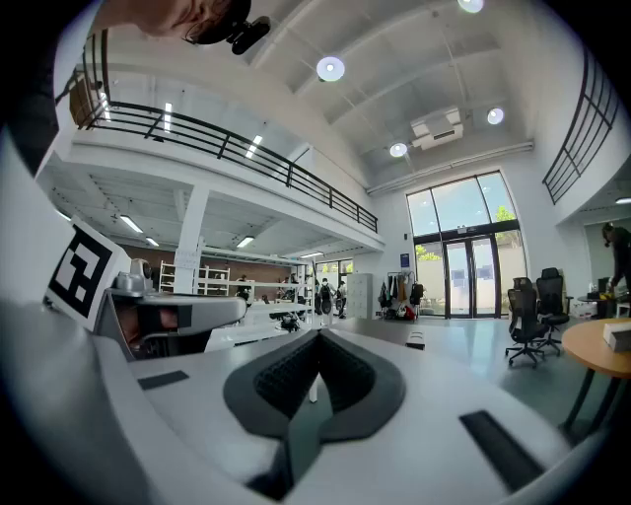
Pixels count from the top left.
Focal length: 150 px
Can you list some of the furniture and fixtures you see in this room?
Office chairs, a round wooden table, railings, ceiling lights, glass doors
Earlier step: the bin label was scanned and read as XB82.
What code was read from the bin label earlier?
The bin label was read as XB82.
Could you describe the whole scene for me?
This is a bright, high-ceilinged indoor space with white walls, an upper level with dark railings and tall glass doors letting in daylight. Black office chairs and a round wood-topped table are on the right, and shelving is in the background on the left. The gripper fills the foreground, with a black-and-white square marker at the left.
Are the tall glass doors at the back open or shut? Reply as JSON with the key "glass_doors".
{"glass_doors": "shut"}
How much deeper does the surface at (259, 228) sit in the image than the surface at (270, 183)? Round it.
147cm, approximately.
